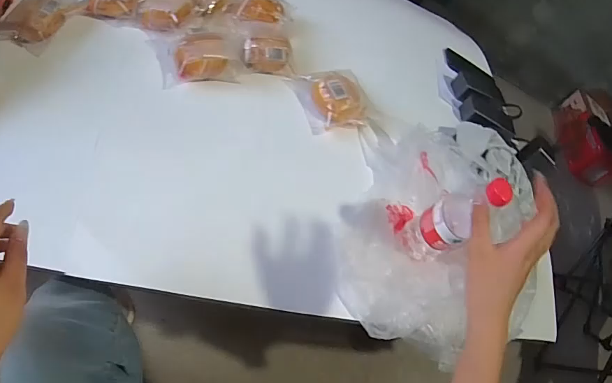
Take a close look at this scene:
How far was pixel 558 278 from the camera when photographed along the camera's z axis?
4.359 feet

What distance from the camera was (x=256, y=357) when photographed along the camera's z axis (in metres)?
0.890

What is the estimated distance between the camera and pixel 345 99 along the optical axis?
65.4cm

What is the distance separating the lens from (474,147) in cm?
73.4

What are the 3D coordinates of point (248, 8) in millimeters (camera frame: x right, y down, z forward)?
(-84, -319, 695)

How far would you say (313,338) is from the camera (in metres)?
0.980

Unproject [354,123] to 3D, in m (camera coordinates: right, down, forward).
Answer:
(0.081, -0.111, 0.702)

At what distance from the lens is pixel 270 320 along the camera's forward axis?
37.63 inches

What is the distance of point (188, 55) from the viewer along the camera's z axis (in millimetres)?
583

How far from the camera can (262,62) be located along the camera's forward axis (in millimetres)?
657

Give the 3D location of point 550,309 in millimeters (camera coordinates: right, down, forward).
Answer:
(506, 208, 740)

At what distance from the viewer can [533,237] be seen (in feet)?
1.136
